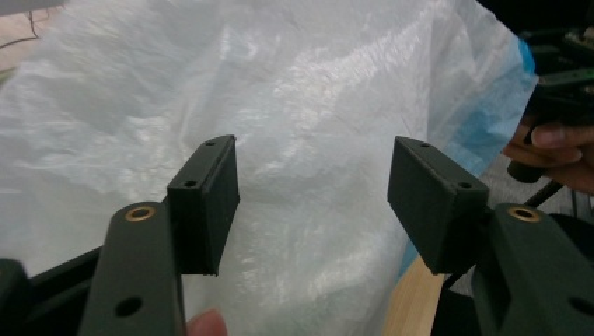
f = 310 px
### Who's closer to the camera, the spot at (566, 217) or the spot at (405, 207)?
the spot at (405, 207)

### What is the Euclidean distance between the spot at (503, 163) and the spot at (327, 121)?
roughly 169.8 cm

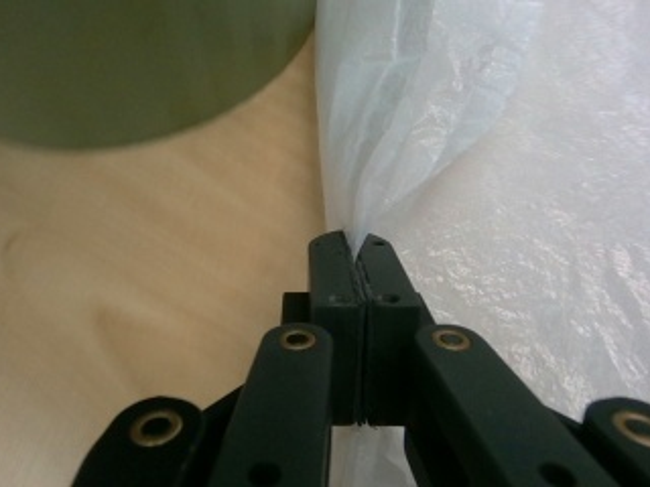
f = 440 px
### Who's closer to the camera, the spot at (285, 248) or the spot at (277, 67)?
the spot at (285, 248)

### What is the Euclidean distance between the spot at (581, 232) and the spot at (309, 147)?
roughly 8.8 cm

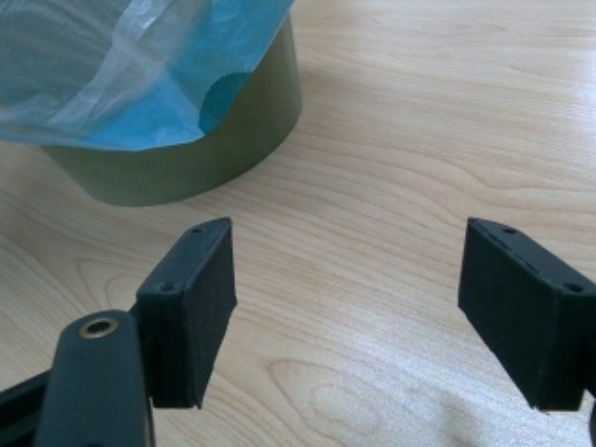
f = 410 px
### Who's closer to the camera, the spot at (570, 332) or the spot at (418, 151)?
the spot at (570, 332)

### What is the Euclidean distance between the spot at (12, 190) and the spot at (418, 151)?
roughly 26.6 cm

